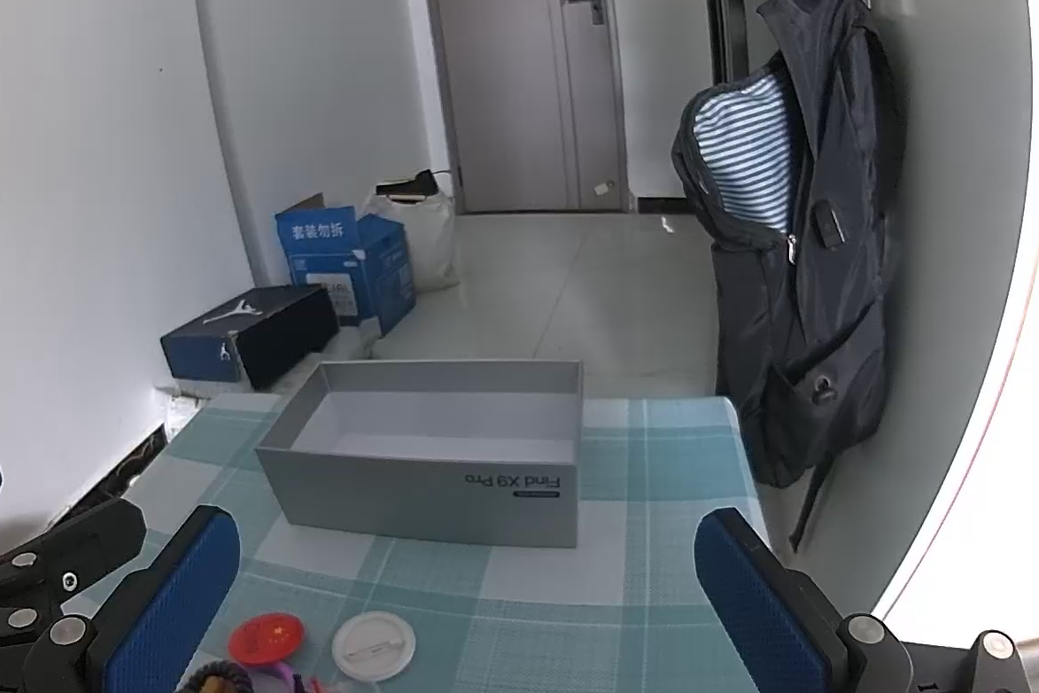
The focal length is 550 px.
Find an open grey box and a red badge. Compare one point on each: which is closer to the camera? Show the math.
Open grey box: at (430, 500), depth: about 28.5 cm
Red badge: at (270, 637), depth: about 24.1 cm
Depths: 24.1 < 28.5
Closer: red badge
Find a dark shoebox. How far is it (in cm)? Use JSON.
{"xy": [248, 336], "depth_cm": 104.5}
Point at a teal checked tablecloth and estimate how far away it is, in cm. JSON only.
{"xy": [589, 668], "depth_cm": 21.8}
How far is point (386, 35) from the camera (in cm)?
201.7
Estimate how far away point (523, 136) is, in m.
2.409
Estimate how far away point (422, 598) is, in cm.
26.9
